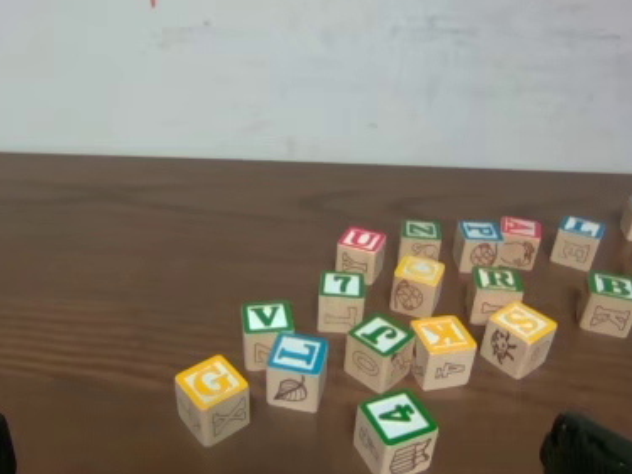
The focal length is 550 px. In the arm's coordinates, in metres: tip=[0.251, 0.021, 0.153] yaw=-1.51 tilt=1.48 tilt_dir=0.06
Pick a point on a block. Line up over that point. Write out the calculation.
Block: at (395, 436)
Where the gripper would land: below the picture
Error right in the picture ≈ 0.060 m
Error up in the picture ≈ 0.114 m
Picture right, in the arm's axes = (cos(yaw), sin(yaw)) = (cos(-1.51), sin(-1.51)) = (0.061, -0.998)
Picture up, in the arm's axes = (-sin(yaw), cos(yaw)) = (0.998, 0.061)
Move = error right * picture right + error up * picture up = 0.060 * (0.061, -0.998) + 0.114 * (0.998, 0.061) = (0.117, -0.053) m
Target = tip + move = (0.251, 0.021) + (0.117, -0.053) = (0.368, -0.032) m
Length of the move = sqrt(0.117^2 + (-0.053)^2) = 0.128 m
Lined up before the move (within 0.02 m)? 0.128 >= 0.02, so no
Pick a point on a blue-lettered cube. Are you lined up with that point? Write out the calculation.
Blue-lettered cube: at (297, 358)
Where the gripper would land: below the picture
Error right in the picture ≈ 0.015 m
Error up in the picture ≈ 0.165 m
Picture right, in the arm's axes = (cos(yaw), sin(yaw)) = (cos(-1.51), sin(-1.51)) = (0.061, -0.998)
Picture up, in the arm's axes = (-sin(yaw), cos(yaw)) = (0.998, 0.061)
Move = error right * picture right + error up * picture up = 0.015 * (0.061, -0.998) + 0.165 * (0.998, 0.061) = (0.166, -0.005) m
Target = tip + move = (0.251, 0.021) + (0.166, -0.005) = (0.417, 0.016) m
Length of the move = sqrt(0.166^2 + (-0.005)^2) = 0.166 m
Lined up (within 0.02 m)? 0.166 >= 0.02, so no
